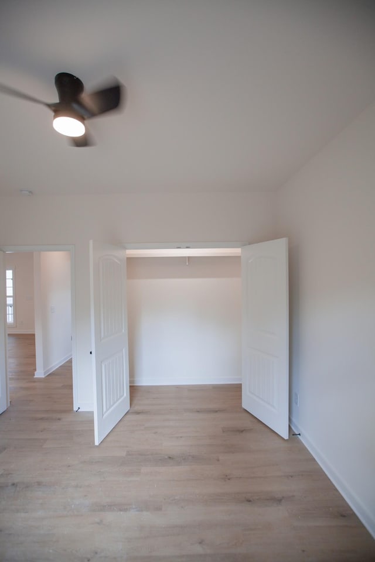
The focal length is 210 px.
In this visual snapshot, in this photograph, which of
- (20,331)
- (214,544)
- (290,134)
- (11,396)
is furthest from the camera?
(20,331)

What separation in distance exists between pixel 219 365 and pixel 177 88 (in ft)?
10.6

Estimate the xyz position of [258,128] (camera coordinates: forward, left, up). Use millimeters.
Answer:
(1476, -500, 1081)

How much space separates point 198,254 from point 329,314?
5.88 ft

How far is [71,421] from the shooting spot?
94.3 inches

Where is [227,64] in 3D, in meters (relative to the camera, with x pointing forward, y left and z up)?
(1.03, -0.20, 1.07)

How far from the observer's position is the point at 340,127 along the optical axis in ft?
4.87

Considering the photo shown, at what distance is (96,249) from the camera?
2043 mm

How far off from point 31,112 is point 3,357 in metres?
2.81

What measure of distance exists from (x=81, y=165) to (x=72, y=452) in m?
2.66

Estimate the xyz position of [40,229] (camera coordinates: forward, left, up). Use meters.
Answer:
(2.57, 1.81, 0.64)

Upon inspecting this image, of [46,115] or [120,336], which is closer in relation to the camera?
[46,115]

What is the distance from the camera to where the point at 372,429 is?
1.31 m

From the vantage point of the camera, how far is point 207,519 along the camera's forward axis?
138 cm

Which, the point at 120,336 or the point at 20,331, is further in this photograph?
the point at 20,331

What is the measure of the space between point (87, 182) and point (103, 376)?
2046mm

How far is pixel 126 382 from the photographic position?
8.41 ft

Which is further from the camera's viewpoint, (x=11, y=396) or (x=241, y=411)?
(x=11, y=396)

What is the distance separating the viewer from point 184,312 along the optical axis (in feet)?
10.6

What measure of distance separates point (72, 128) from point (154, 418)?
2746mm

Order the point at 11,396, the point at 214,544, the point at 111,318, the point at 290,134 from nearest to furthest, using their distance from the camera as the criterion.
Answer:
the point at 214,544 < the point at 290,134 < the point at 111,318 < the point at 11,396

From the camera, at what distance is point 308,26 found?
0.88m

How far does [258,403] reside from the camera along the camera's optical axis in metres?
2.35
